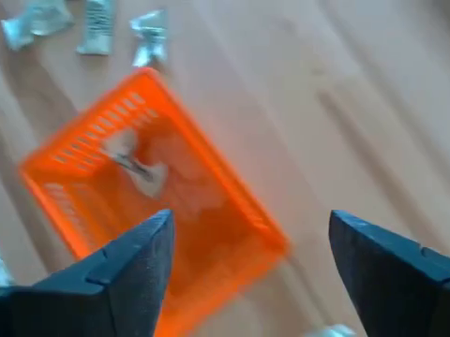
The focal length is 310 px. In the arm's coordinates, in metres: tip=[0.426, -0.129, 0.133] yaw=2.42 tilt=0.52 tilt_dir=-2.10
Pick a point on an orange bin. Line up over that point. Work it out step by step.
Orange bin: at (232, 241)
Going straight down, the gripper lands at: (258, 218)
Gap right in the picture ≈ -0.021 m
Gap up in the picture ≈ -0.018 m
Picture right, in the arm's axes = (cos(yaw), sin(yaw)) = (cos(2.42), sin(2.42)) = (-0.751, 0.661)
Picture up, in the arm's axes = (-sin(yaw), cos(yaw)) = (-0.661, -0.751)
Move = gap right · picture right + gap up · picture up = -0.021 · (-0.751, 0.661) + (-0.018) · (-0.661, -0.751) = (0.028, 0.000) m
New position = tip + move = (0.426, -0.129) + (0.028, 0.000) = (0.454, -0.129) m
Distance to move = √(0.028² + 0.000²) = 0.028 m
Lined up before the move (within 0.02 m)? 0.028 ≥ 0.02, so no
